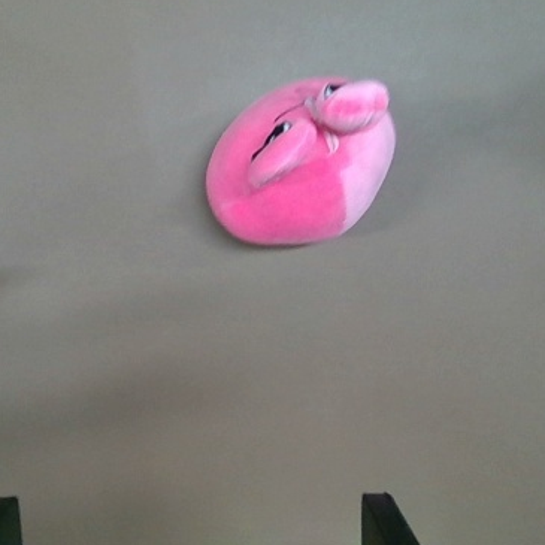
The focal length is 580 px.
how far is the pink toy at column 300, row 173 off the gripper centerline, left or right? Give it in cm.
7.4 cm to the right

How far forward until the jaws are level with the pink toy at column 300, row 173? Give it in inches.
13.8 in

